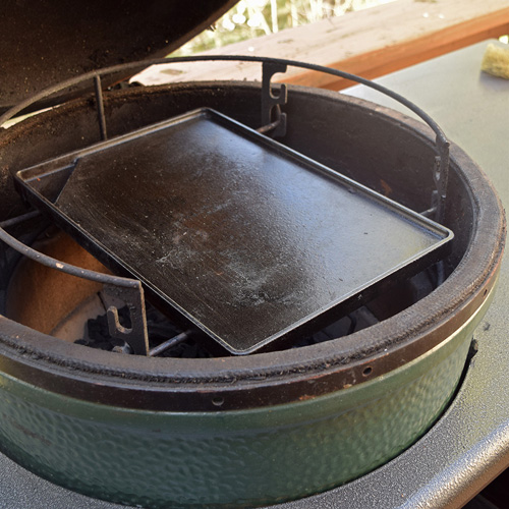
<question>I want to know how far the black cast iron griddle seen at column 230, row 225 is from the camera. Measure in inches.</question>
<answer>Its depth is about 39.8 inches.</answer>
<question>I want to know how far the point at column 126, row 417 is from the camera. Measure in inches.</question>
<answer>Its depth is about 31.2 inches.</answer>
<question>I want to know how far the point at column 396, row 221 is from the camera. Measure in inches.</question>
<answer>Its depth is about 39.1 inches.</answer>
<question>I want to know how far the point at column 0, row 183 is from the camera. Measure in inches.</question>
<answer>Its depth is about 43.5 inches.</answer>
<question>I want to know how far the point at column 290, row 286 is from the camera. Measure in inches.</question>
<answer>Its depth is about 36.3 inches.</answer>
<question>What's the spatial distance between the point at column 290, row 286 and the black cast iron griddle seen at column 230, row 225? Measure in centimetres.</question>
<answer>Approximately 12.0 centimetres.</answer>
